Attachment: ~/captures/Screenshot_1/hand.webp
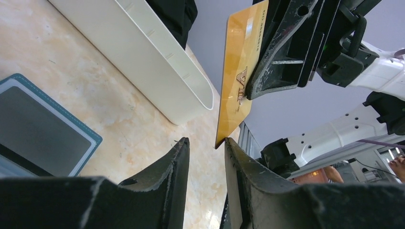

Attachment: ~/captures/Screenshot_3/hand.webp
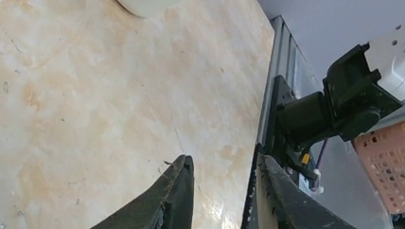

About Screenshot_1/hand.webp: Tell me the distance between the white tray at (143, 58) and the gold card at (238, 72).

~24.2 cm

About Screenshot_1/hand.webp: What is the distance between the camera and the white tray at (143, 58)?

~32.2 cm

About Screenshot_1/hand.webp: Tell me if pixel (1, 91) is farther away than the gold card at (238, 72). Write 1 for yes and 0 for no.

1

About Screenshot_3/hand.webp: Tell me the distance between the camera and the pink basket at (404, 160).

~88.7 cm

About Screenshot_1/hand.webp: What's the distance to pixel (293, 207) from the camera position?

~3.9 cm

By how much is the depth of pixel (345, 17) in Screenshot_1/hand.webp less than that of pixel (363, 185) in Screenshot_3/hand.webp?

62.8 cm

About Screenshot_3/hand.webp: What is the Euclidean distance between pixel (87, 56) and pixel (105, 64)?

~1.6 cm

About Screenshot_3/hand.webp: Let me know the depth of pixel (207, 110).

~40.2 cm

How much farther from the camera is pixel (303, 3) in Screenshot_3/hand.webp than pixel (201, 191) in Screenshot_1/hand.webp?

38.5 cm

